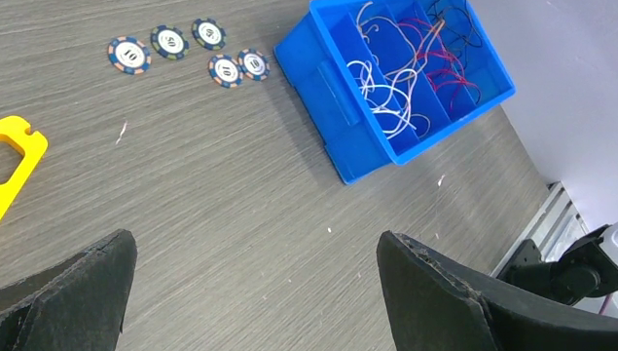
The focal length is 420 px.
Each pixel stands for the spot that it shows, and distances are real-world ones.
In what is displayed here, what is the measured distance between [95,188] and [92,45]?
140 mm

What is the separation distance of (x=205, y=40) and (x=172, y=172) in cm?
16.2

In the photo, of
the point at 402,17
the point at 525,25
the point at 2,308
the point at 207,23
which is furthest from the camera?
the point at 525,25

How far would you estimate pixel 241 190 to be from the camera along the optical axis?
424mm

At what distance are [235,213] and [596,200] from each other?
74.1 centimetres

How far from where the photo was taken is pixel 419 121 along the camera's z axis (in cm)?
60.6

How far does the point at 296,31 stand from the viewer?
0.479 meters

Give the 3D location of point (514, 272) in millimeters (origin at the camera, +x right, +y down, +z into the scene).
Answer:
(298, 142, 637)

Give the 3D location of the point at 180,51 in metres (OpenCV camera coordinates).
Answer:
(-0.135, -0.130, 0.432)

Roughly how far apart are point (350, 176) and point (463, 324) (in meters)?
0.415

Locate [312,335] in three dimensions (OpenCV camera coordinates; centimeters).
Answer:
(0.3, 16.1, 41.9)

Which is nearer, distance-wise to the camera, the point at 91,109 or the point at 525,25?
the point at 91,109

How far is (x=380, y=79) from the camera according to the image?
1.736ft

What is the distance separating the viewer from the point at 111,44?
0.387m

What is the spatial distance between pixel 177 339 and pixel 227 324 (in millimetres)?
47

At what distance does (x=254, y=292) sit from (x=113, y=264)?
0.290 metres

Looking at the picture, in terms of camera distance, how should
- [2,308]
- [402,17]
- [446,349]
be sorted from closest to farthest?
[2,308]
[446,349]
[402,17]

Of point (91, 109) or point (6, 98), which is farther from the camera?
point (91, 109)

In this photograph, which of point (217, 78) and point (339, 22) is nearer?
point (217, 78)

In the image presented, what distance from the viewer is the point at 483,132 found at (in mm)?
751

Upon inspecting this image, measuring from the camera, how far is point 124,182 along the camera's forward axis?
0.355m

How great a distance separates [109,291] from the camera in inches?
4.55

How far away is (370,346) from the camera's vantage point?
458 mm
